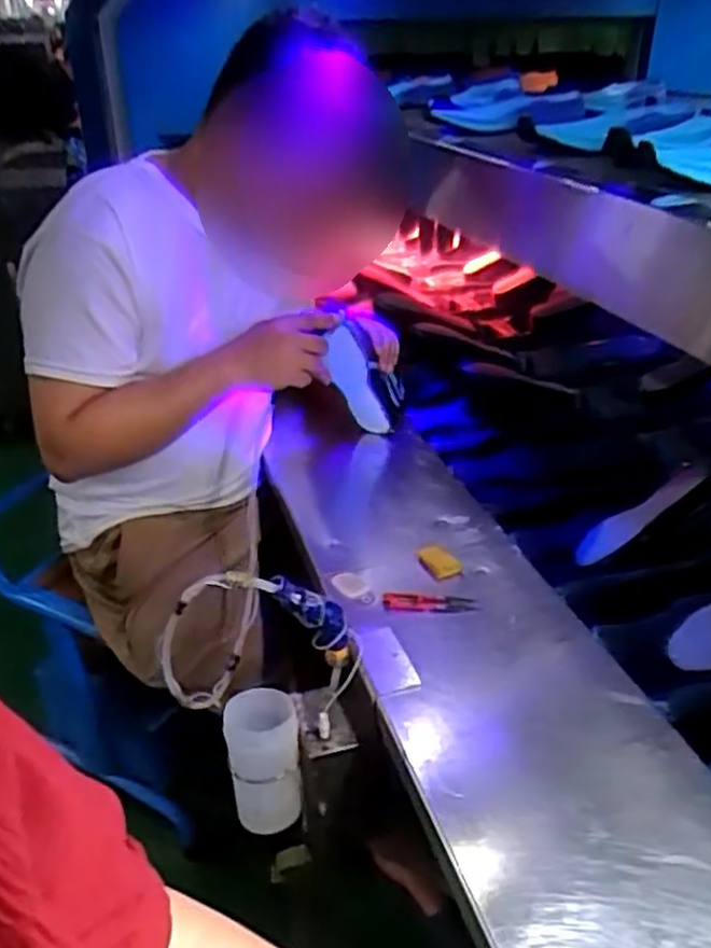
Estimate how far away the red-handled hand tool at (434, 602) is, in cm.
84.4
